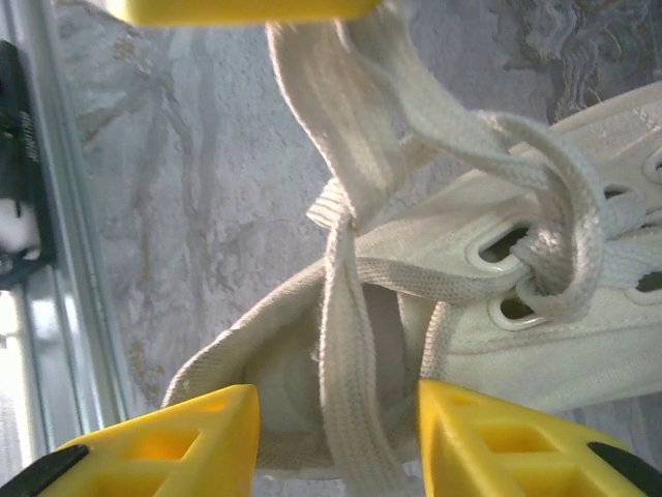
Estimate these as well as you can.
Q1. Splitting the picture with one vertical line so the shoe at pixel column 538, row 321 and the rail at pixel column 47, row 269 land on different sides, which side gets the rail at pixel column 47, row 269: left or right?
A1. left

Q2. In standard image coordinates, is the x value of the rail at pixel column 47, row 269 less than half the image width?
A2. yes

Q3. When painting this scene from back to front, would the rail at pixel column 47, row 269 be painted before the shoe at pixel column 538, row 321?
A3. yes

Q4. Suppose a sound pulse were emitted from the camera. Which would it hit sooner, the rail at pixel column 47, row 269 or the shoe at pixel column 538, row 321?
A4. the shoe

